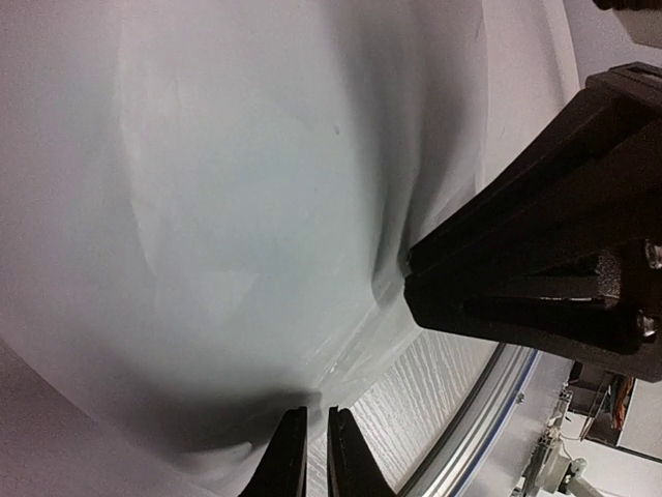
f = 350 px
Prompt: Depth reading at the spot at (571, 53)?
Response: 35.2 centimeters

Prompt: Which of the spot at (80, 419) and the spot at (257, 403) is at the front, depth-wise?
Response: the spot at (80, 419)

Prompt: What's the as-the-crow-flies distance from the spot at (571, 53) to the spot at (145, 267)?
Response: 54.4 centimeters

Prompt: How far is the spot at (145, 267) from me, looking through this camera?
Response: 7.4 centimeters

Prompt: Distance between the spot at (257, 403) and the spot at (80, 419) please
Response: 5.3 centimeters

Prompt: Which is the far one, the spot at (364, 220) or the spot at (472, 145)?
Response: the spot at (472, 145)

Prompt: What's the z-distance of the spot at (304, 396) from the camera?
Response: 11.3 centimeters

